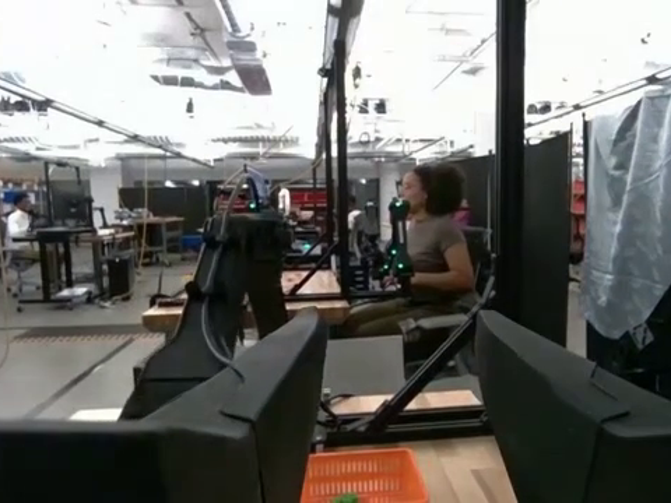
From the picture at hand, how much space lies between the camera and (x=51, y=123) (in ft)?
16.59

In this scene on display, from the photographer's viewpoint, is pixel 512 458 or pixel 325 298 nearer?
pixel 512 458

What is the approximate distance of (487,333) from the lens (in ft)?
0.30

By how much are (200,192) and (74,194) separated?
1.35 metres

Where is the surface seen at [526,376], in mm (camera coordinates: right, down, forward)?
(33, 22, 77)

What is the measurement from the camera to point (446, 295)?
6.651 feet

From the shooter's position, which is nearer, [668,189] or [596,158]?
[668,189]

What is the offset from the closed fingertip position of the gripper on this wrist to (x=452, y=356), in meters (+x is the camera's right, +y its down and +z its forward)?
(0.172, 0.150, 0.609)

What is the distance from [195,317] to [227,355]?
0.155ft

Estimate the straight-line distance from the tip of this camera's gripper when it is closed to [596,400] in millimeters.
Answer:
51

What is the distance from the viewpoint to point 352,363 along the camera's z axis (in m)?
1.67

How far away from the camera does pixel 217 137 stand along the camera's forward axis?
5.30m

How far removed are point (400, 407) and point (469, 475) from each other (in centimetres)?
14.5

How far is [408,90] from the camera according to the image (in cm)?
486.4

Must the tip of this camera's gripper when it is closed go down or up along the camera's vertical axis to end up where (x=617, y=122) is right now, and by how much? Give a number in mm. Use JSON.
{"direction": "up", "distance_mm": 750}

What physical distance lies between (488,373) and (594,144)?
9.888 feet

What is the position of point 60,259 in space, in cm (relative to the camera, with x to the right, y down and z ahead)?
(-313.3, 9.0, 535.7)

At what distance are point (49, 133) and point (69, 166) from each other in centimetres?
38.7

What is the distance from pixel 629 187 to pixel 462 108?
9.566ft

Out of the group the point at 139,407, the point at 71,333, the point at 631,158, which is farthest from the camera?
the point at 71,333

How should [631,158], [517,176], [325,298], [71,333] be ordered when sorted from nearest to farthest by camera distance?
[517,176] < [325,298] < [631,158] < [71,333]

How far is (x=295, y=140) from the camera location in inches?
216.06

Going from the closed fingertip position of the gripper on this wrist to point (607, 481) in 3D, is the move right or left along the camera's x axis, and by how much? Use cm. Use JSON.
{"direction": "right", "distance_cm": 1.9}

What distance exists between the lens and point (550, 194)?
315.4 cm

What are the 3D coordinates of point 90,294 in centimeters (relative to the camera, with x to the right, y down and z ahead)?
(-275.4, 48.3, 525.8)

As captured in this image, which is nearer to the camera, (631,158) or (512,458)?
(512,458)

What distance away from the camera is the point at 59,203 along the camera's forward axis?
5203mm
